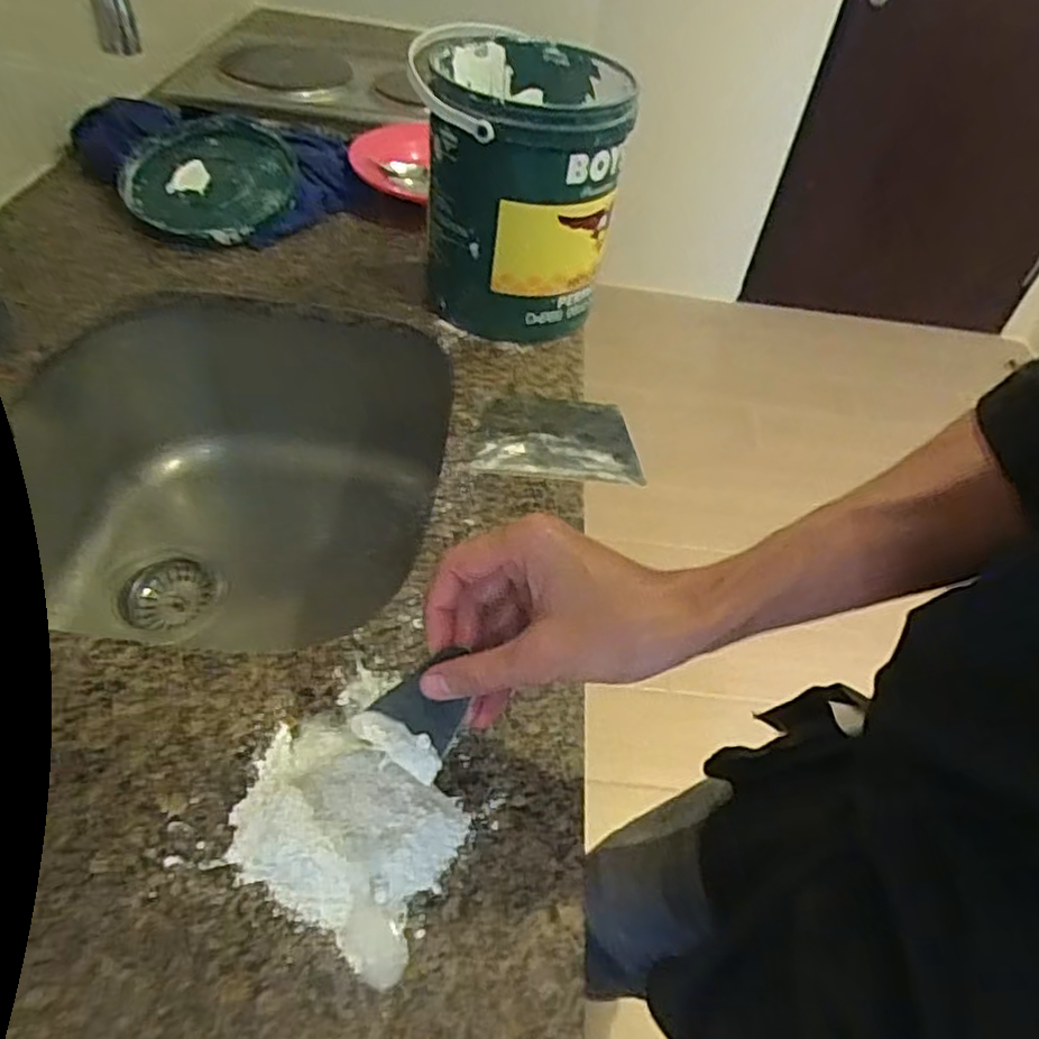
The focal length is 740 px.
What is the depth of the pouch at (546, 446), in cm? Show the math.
Edges: (471, 441), (637, 455)
Real span: about 13.6 cm
Span in pixels = sqrt((637 - 471)^2 + (455 - 441)^2) = 167 px
Distance from the camera = focal length * real span / span in pixels = 740 * 13.6 / 167 = 60.3 cm
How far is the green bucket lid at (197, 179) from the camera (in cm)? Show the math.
Edges: (117, 180), (299, 179)
Real span: about 19.0 cm
Span in pixels = sqrt((299 - 117)^2 + (180 - 179)^2) = 182 px
Distance from the camera = focal length * real span / span in pixels = 740 * 19.0 / 182 = 77.3 cm
